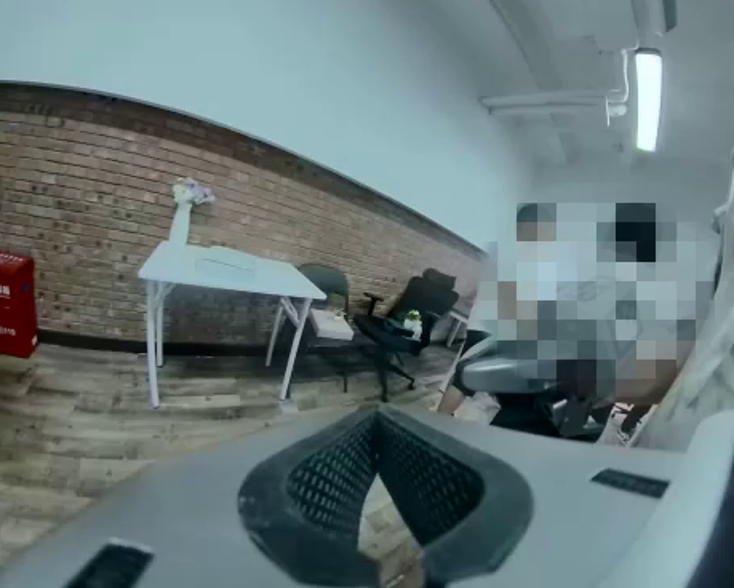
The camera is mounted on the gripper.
### What is the depth value of pixel <311, 296> (m)?
1.22 meters

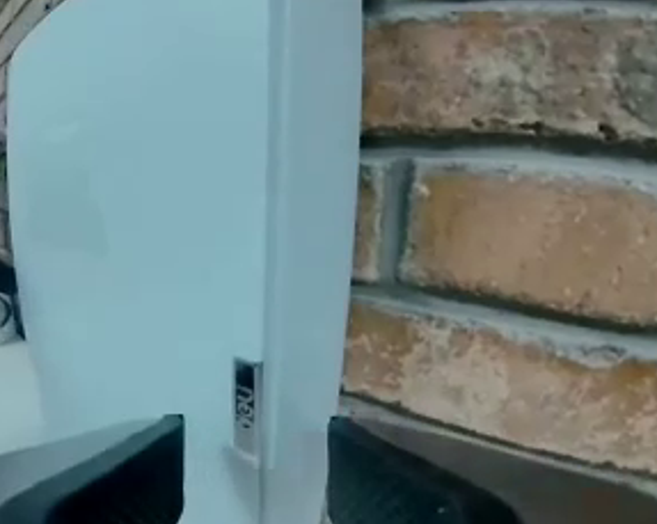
### What is the depth value of pixel <392, 227> (m)?
0.15 meters

